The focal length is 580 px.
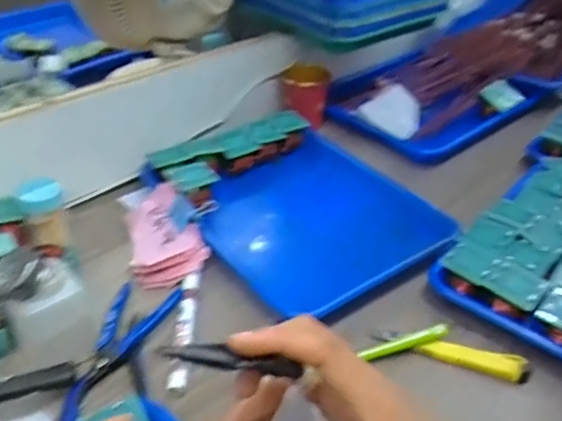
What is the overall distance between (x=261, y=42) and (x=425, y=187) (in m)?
0.38

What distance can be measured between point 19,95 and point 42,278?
0.50m

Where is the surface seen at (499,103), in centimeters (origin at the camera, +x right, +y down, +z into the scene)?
(37.8, -18.5, 100.4)

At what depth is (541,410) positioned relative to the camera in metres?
0.50

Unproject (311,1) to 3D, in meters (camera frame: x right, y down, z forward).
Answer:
(0.044, -0.298, 0.825)

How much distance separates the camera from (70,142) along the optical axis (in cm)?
94.1

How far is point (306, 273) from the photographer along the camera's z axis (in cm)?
70.8

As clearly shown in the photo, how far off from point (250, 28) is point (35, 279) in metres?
0.65

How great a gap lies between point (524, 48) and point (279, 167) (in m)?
0.58

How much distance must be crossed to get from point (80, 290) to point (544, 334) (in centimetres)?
40.6

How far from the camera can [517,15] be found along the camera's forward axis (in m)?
1.01

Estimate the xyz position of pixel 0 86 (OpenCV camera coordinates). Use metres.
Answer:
(-0.426, -0.188, 0.879)

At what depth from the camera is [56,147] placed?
0.94m

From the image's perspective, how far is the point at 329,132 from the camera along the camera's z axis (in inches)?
37.22

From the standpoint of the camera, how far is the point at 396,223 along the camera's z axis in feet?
2.34

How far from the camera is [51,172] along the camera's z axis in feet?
3.17

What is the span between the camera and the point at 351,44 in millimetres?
844

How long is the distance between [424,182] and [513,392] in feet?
1.72

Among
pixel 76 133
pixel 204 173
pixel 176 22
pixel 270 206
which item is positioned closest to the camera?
pixel 204 173

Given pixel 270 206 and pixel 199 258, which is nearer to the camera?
pixel 199 258

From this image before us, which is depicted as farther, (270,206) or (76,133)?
(76,133)

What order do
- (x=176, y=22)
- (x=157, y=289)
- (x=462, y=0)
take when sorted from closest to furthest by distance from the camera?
(x=157, y=289) < (x=176, y=22) < (x=462, y=0)

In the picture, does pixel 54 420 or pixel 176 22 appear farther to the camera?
pixel 176 22
